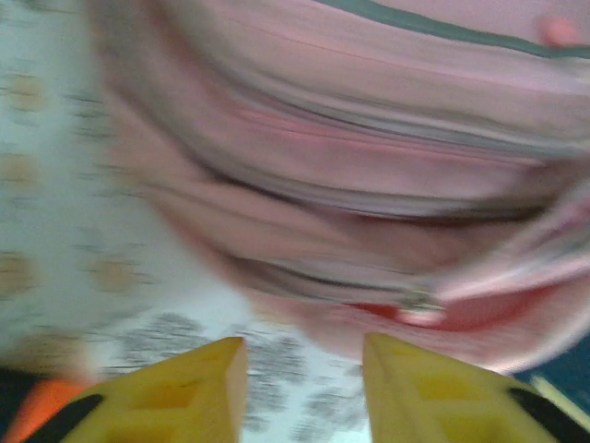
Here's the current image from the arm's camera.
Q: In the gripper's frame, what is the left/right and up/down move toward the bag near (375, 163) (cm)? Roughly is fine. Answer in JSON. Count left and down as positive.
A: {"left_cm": -3, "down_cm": -3}
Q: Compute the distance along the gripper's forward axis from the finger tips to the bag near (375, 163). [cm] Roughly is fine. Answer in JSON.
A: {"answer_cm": 8}
